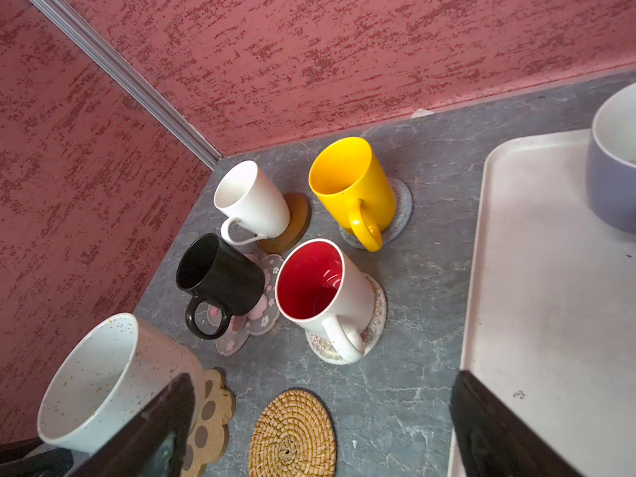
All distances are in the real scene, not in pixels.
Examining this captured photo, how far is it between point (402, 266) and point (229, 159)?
555mm

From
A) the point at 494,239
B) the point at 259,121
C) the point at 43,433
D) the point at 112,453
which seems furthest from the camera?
the point at 259,121

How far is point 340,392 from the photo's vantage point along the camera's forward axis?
32.0 cm

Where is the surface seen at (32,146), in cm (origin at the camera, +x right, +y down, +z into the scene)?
(-52.4, -16.0, 53.2)

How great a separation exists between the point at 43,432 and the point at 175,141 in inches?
26.19

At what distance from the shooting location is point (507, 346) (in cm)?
25.9

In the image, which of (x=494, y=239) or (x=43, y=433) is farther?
(x=494, y=239)

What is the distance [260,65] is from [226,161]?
28.9cm

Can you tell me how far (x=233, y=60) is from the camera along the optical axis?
522mm

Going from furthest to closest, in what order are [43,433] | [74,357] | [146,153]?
[146,153] → [74,357] → [43,433]

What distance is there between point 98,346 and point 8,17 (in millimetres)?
615

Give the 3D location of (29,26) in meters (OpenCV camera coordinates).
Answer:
(-0.527, -0.362, 0.518)

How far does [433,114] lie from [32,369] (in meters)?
0.815

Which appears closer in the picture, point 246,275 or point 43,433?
point 43,433

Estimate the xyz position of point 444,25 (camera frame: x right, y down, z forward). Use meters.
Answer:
(0.161, -0.256, 0.365)

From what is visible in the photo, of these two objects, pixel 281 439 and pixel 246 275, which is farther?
pixel 246 275

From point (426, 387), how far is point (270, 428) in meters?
0.177

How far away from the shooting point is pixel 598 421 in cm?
21.2

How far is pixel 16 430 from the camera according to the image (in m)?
0.538

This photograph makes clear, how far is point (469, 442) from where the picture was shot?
8.6cm

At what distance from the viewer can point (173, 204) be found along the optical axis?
747mm

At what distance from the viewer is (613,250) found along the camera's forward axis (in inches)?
9.85

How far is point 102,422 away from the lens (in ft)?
0.685
